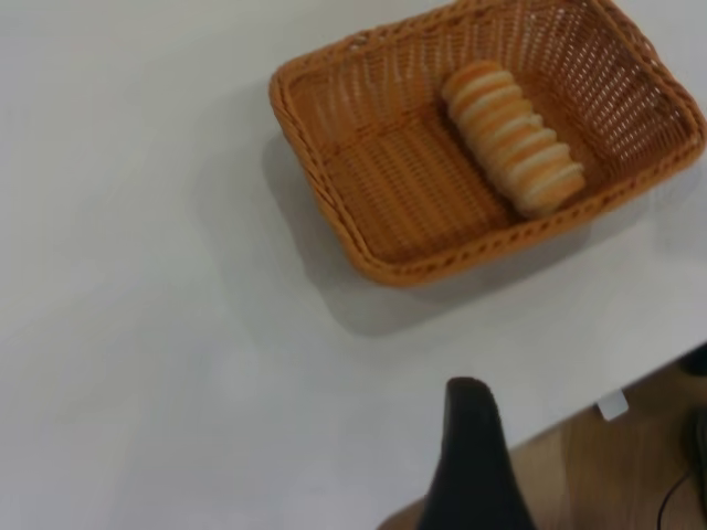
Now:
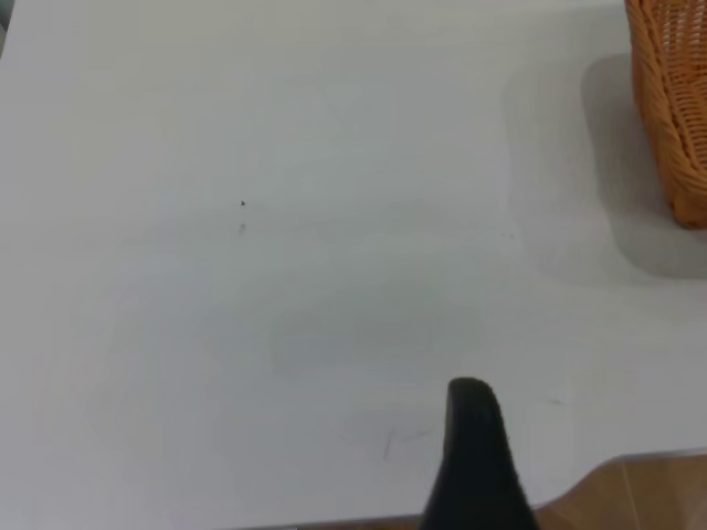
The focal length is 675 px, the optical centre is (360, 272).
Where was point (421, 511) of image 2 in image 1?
on the gripper
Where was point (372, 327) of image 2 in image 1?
[132, 479]
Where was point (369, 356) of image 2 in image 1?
[135, 513]
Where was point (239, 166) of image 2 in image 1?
out of view
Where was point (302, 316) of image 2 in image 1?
[50, 493]
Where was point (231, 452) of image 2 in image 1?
out of view
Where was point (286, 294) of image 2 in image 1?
[26, 473]
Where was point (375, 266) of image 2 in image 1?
[119, 409]
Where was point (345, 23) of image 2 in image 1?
[20, 130]
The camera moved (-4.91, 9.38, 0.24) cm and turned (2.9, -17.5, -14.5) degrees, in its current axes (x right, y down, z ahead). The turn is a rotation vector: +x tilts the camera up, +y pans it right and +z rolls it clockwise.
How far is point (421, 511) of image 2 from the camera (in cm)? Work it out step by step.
Match in image 1: it moves with the camera, so can't triangulate
Depth by eye ~ 8.5 cm
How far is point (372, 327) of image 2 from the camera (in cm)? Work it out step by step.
Match in image 1: (132, 479)
Lens distortion: small
Corrected for the turn = (132, 479) rotated by (-2.9, 17.5, 14.5) degrees = (297, 467)
Parallax in y = 467 - 327 = 140 px
Pixels from centre = 467 - 272 = 195 px
Depth = (focal length * move down - pixels from centre * move ahead) / parallax = (675 * 9.38 - 195 * 0.24) / 140 = (6331.5 - 46.8) / 140 = 6284.7 / 140 = 44.9 cm
